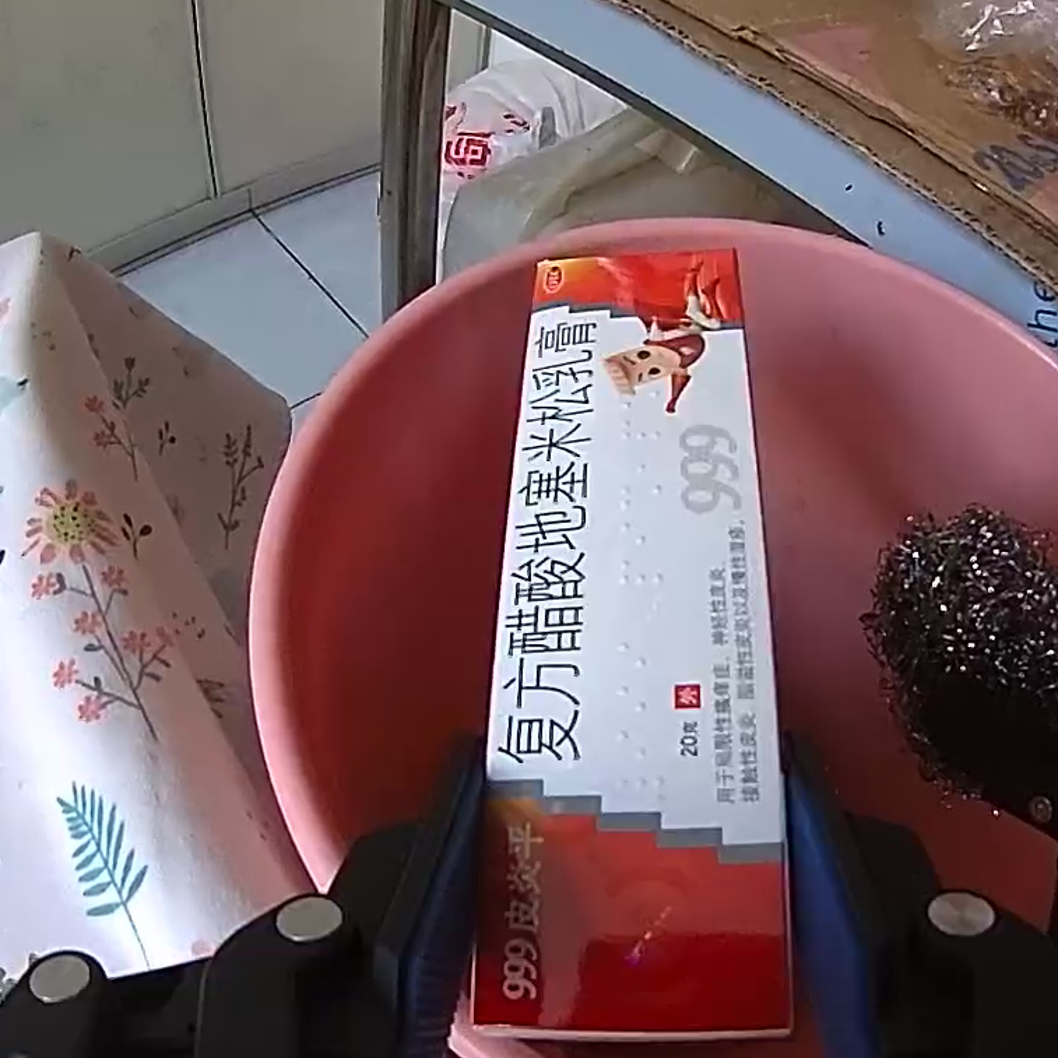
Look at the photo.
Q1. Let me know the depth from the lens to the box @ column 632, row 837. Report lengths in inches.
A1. 4.1 inches.

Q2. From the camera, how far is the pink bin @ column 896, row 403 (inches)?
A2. 9.8 inches.

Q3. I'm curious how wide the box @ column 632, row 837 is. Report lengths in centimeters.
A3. 3.8 centimeters.

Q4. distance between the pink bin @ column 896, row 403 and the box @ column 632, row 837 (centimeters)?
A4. 18.3 centimeters.

